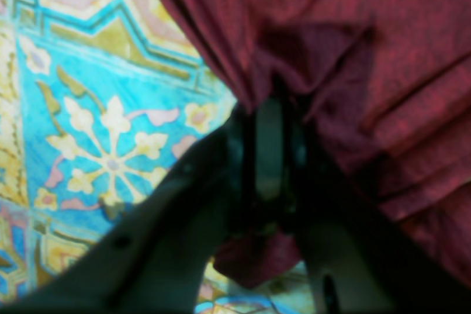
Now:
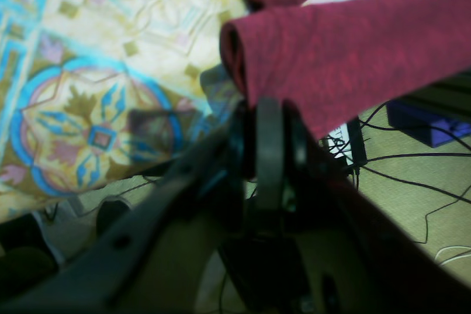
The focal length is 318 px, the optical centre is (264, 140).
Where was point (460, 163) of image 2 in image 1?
out of view
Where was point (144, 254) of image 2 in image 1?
on the gripper
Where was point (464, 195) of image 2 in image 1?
out of view
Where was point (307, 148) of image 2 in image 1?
on the gripper
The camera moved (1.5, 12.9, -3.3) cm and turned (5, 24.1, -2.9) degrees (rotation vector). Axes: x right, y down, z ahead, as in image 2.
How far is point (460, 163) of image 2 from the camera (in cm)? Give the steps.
Same point in image 1: out of view, so can't triangulate
Depth ≈ 108.8 cm
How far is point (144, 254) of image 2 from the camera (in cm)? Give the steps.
Same point in image 1: it moves with the camera, so can't triangulate
Depth ≈ 5.9 cm
